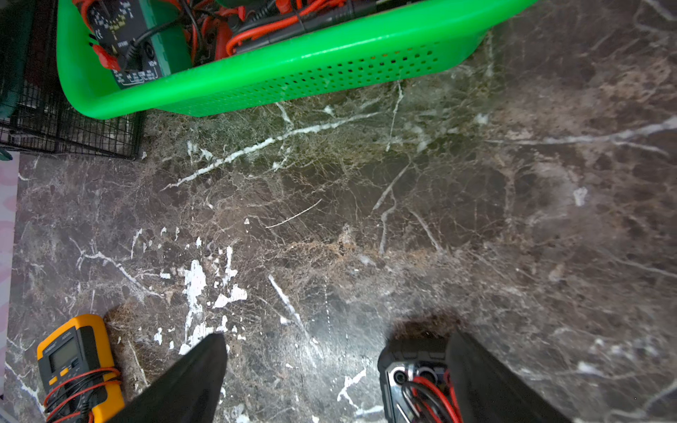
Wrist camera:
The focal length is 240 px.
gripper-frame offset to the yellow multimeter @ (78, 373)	left: 30.9 cm, down: 20.0 cm, forward: 10.8 cm
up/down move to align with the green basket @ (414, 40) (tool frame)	up: 10.4 cm
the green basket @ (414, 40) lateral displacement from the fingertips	right: 3.2 cm
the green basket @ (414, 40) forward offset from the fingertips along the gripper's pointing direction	5.7 cm
